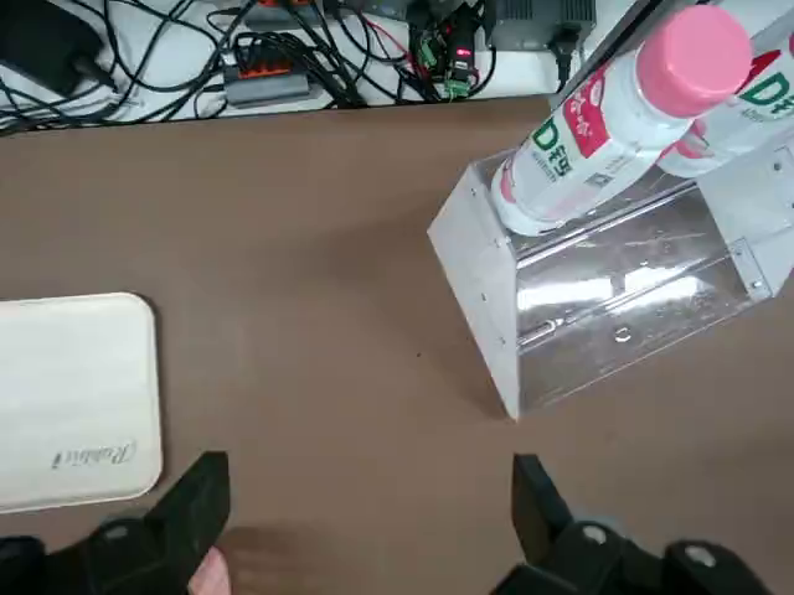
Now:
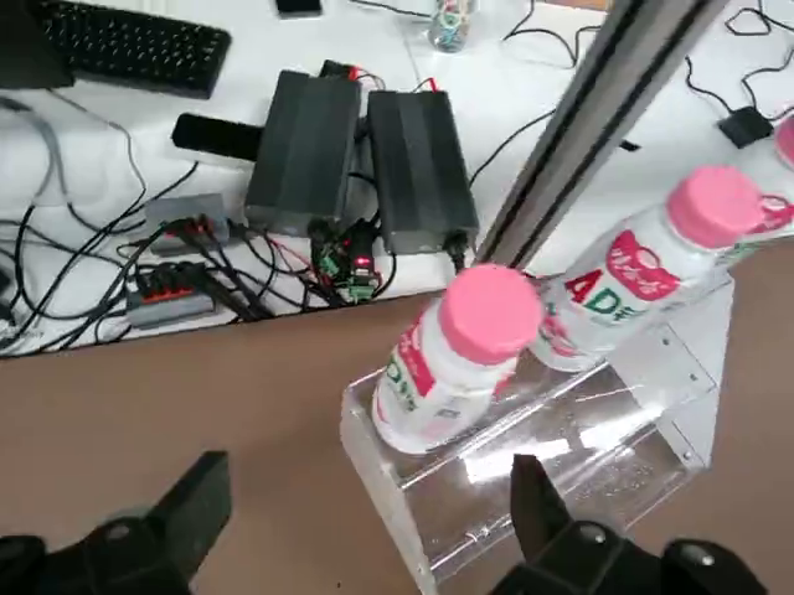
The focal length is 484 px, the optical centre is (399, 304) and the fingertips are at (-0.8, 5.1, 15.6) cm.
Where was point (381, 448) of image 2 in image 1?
[500, 224]
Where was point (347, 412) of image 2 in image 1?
[465, 192]
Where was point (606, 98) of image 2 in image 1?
out of view
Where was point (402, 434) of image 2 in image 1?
[527, 210]
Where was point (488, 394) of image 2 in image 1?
[654, 158]
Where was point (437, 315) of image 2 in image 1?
[636, 62]
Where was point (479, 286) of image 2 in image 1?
[697, 27]
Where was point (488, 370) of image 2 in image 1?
[673, 125]
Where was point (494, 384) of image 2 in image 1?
[665, 147]
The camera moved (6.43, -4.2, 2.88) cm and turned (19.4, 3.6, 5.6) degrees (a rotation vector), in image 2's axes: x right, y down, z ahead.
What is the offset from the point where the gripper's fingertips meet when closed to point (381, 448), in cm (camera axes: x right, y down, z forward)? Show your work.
Same point in image 1: (500, 224)
Lens distortion: small
Without the rotation = (500, 224) rotated by (-19.4, -3.6, -5.6) degrees = (468, 381)
Shift in x = 468 - 381 = 87 px
Pixels from centre = 468 - 399 = 69 px
Depth = (focal length * move right - pixels from centre * move ahead) / shift = (484 * 6.43 - 69 * 2.88) / 87 = (3112.12 - 198.72) / 87 = 2913.4 / 87 = 33.5 cm
Right of the camera = (x - centre x) * depth / focal length = (381 - 399) * 33.5 / 484 = -1.2 cm
Down from the camera = (y - centre y) * depth / focal length = (448 - 304) * 33.5 / 484 = 10.0 cm
Offset = (right, down, depth) - fingertips = (-1.2, 10.0, 33.5) - (-0.8, 5.1, 15.6) = (-0.4, 4.9, 17.9) cm
Would closing now pinch that exact spot? no
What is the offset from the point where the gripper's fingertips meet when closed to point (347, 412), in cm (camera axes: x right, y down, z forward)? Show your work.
Same point in image 1: (465, 192)
Lens distortion: small
Without the rotation = (465, 192) rotated by (-19.4, -3.6, -5.6) degrees = (430, 354)
Shift in x = 430 - 347 = 83 px
Pixels from centre = 430 - 399 = 31 px
Depth = (focal length * move right - pixels from centre * move ahead) / shift = (484 * 6.43 - 31 * 2.88) / 83 = (3112.12 - 89.28) / 83 = 3022.84 / 83 = 36.4 cm
Right of the camera = (x - centre x) * depth / focal length = (347 - 399) * 36.4 / 484 = -3.9 cm
Down from the camera = (y - centre y) * depth / focal length = (412 - 304) * 36.4 / 484 = 8.1 cm
Offset = (right, down, depth) - fingertips = (-3.9, 8.1, 36.4) - (-0.8, 5.1, 15.6) = (-3.1, 3.0, 20.8) cm
Would closing now pinch that exact spot? no
